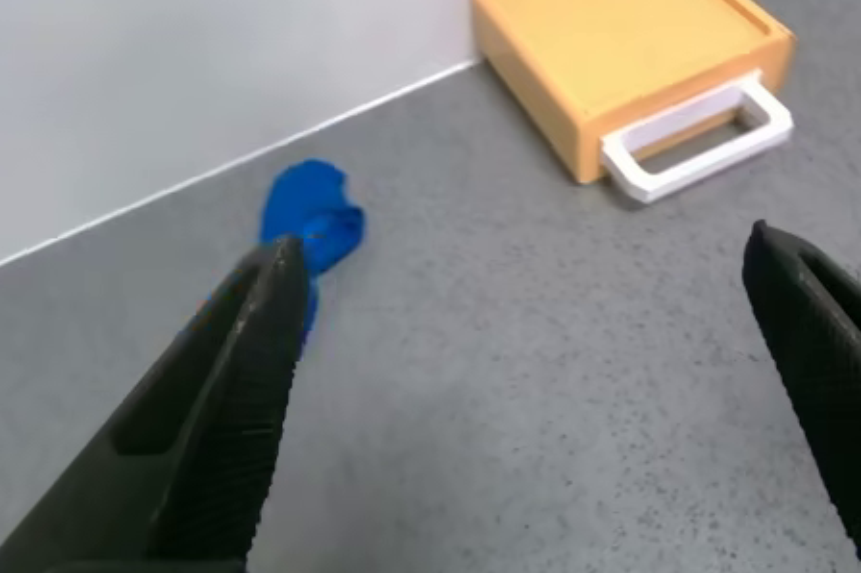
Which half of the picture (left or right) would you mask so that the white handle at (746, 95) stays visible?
Left.
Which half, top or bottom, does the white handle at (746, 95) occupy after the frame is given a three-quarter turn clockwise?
Top.
